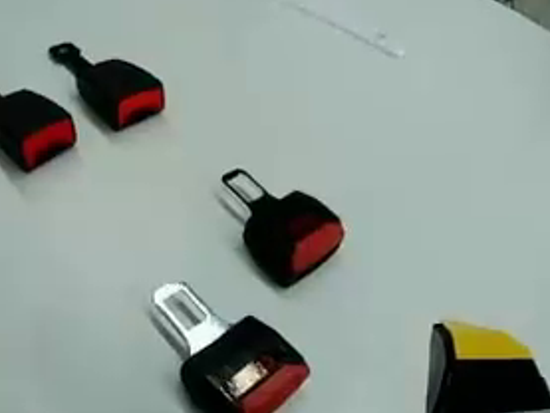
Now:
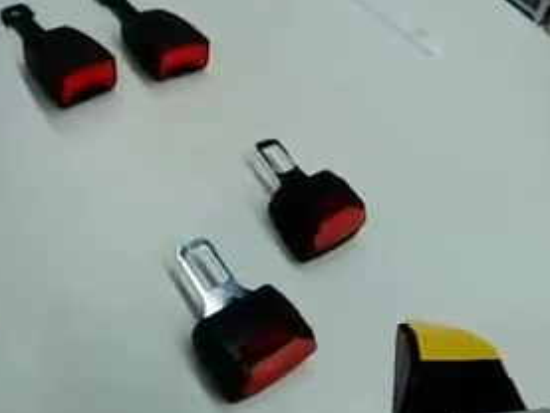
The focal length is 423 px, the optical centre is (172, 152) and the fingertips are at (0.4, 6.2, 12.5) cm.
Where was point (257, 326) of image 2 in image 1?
[244, 358]
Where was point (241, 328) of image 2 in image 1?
[228, 362]
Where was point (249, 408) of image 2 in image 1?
out of view
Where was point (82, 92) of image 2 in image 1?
[44, 153]
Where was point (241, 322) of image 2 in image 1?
[228, 356]
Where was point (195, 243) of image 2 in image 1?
[171, 285]
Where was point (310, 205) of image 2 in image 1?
[284, 229]
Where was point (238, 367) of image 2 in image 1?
[231, 401]
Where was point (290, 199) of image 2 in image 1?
[263, 226]
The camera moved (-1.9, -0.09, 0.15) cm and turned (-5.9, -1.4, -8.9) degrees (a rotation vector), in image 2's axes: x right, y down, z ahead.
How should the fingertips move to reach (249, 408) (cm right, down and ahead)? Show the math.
Same point in image 1: out of view, so can't triangulate
Depth by eye ≈ 19.3 cm
Right of the camera ≈ 4.1 cm
Down from the camera ≈ 13.6 cm
Offset = (right, down, depth) - fingertips = (4.1, 13.6, 19.3) - (0.4, 6.2, 12.5) = (3.7, 7.4, 6.8) cm
Between the fingers? no
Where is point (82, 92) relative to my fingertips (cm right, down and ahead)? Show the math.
Same point in image 1: (44, 153)
Lens distortion: too large to triangulate
Depth by eye ≈ 31.5 cm
Right of the camera ≈ -6.9 cm
Down from the camera ≈ -4.6 cm
Offset = (right, down, depth) - fingertips = (-6.9, -4.6, 31.5) - (0.4, 6.2, 12.5) = (-7.3, -10.8, 19.0) cm
Between the fingers? no
